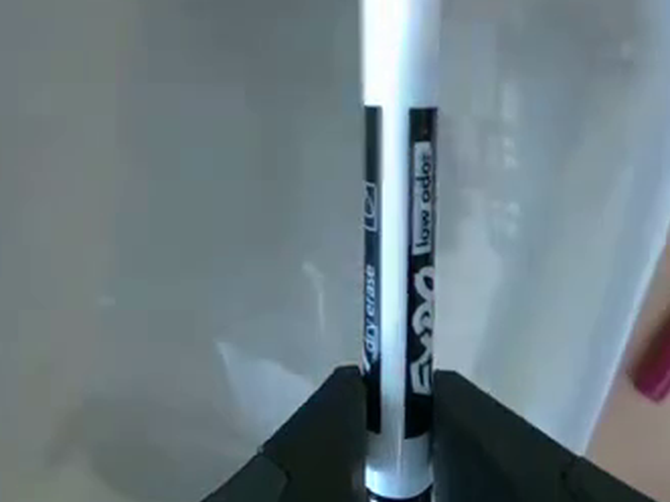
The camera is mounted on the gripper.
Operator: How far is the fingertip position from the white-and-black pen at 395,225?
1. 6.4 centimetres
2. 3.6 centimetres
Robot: 2
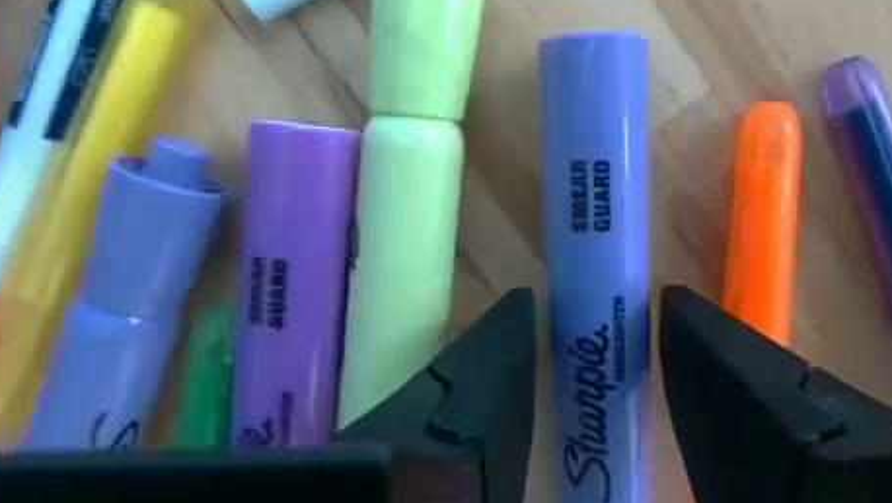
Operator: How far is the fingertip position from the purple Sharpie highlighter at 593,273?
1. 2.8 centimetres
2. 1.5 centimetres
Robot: 2
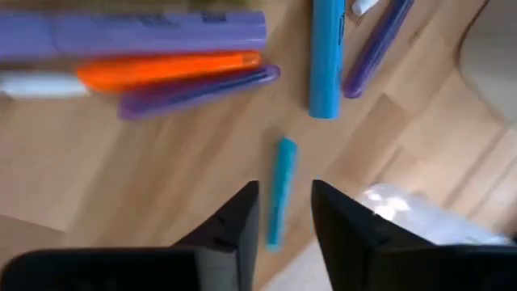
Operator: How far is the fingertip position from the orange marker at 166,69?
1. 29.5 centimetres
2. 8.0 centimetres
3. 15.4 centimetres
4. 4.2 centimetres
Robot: 2
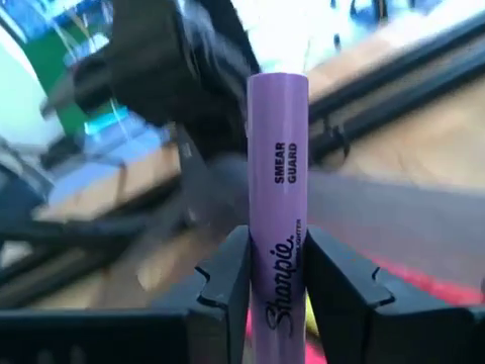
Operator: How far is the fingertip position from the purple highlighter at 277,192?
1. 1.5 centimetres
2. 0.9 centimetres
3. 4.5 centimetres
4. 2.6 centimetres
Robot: 4
